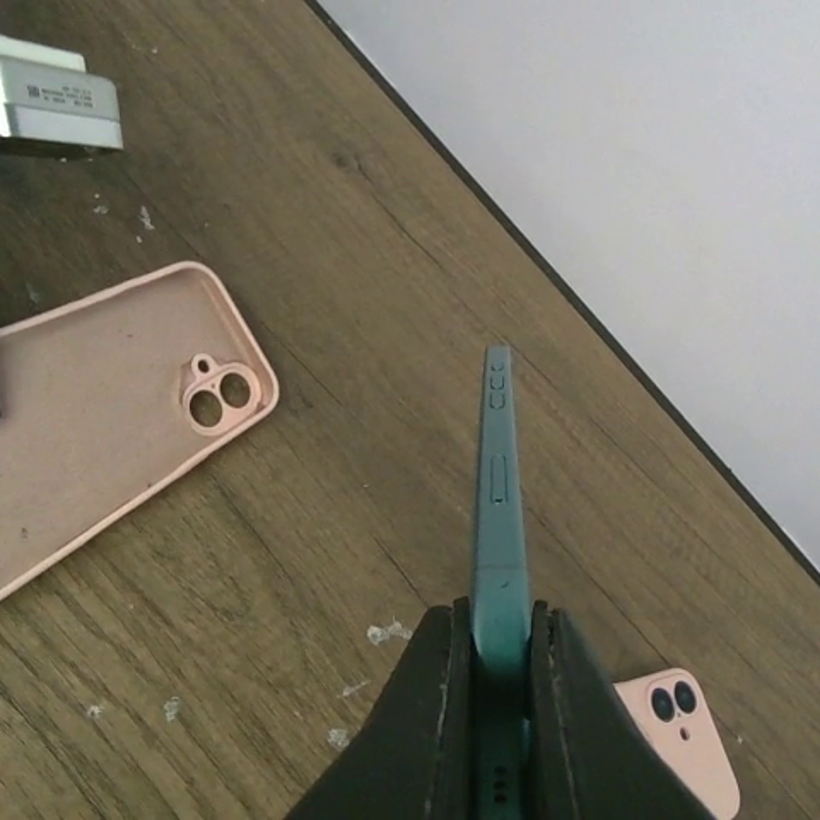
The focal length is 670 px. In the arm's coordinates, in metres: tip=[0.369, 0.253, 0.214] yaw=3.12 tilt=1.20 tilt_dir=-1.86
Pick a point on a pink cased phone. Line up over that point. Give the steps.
Pink cased phone: at (667, 704)
Where the gripper would land: (189, 813)
Error right in the picture ≈ 0.218 m
Error up in the picture ≈ 0.066 m
Picture right, in the arm's axes = (cos(yaw), sin(yaw)) = (cos(3.12), sin(3.12)) = (-1.000, 0.022)
Picture up, in the arm's axes = (-sin(yaw), cos(yaw)) = (-0.022, -1.000)
Move = error right × picture right + error up × picture up = 0.218 × (-1.000, 0.022) + 0.066 × (-0.022, -1.000) = (-0.219, -0.061) m
Goal = tip + move = (0.369, 0.253) + (-0.219, -0.061) = (0.150, 0.192) m
Length of the move = √((-0.219)² + (-0.061)²) = 0.227 m
Lined up to begin with (within 0.02 m)? 0.227 ≥ 0.02, so no
